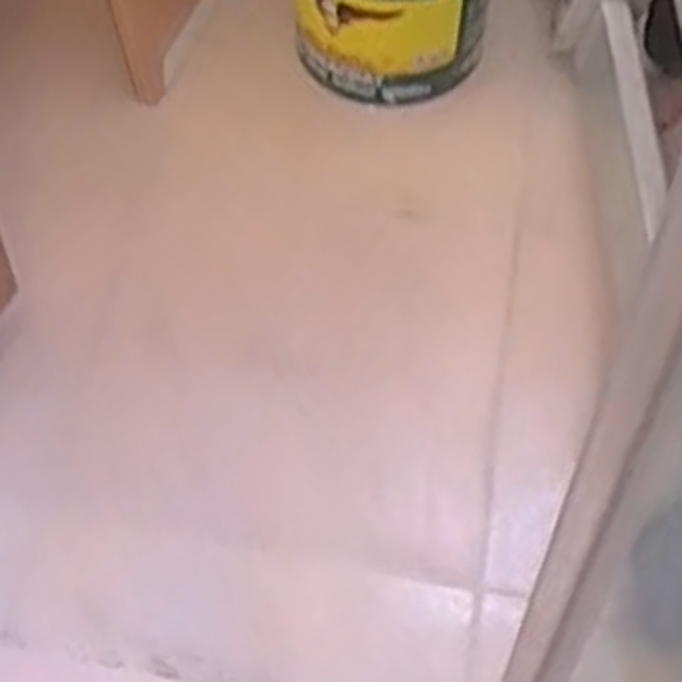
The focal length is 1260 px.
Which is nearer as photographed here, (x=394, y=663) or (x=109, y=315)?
(x=394, y=663)

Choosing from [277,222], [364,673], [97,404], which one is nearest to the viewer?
[364,673]

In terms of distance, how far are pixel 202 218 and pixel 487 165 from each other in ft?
0.774

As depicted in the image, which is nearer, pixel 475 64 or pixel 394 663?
pixel 394 663

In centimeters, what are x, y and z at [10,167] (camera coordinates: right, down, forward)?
(-27.1, -14.3, 101.3)

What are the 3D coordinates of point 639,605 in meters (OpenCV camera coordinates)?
(0.170, 0.152, 0.763)

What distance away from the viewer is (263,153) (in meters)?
1.041

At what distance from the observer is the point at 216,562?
848 mm

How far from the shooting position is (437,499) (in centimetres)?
88.8

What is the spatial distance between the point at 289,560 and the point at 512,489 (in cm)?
16.7

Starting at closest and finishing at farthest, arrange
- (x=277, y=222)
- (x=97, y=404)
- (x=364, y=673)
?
1. (x=364, y=673)
2. (x=97, y=404)
3. (x=277, y=222)

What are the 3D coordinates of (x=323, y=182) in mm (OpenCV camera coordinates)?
(-14, -128, 1022)

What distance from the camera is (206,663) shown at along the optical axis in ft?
2.671

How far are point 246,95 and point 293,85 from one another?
0.041 metres

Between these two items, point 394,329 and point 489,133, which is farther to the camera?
point 489,133

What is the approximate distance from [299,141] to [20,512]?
38.2 cm

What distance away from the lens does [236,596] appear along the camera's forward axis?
0.838 meters

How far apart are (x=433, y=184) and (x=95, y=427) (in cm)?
33.9

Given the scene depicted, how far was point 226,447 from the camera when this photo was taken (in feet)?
2.901

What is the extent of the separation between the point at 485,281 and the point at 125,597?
365 millimetres

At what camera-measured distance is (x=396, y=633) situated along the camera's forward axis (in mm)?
829

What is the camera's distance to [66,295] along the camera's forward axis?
952 millimetres

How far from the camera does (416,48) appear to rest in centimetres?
101.4
